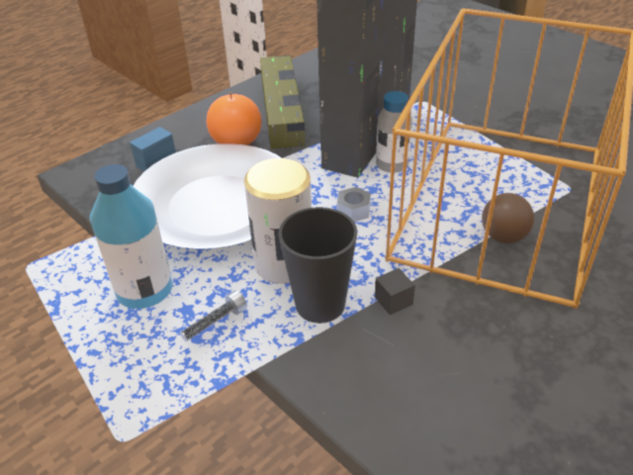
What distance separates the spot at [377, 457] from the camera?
About 546 mm.
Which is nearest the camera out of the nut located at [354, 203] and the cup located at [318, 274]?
The cup.
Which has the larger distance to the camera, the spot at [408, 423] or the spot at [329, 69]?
The spot at [329, 69].
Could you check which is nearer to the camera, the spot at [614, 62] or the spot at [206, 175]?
The spot at [206, 175].
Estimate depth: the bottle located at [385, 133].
About 811 mm.
